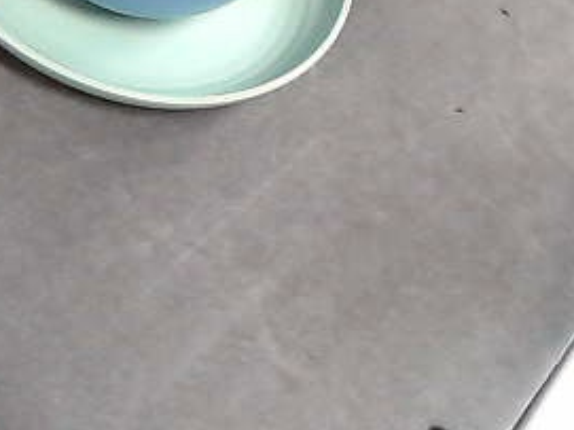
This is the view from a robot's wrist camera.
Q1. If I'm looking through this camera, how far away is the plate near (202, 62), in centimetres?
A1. 42.5cm

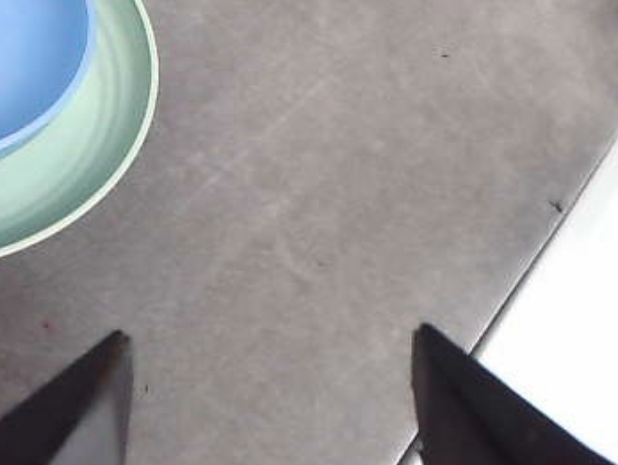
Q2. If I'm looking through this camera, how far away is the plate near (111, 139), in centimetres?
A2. 32.3cm

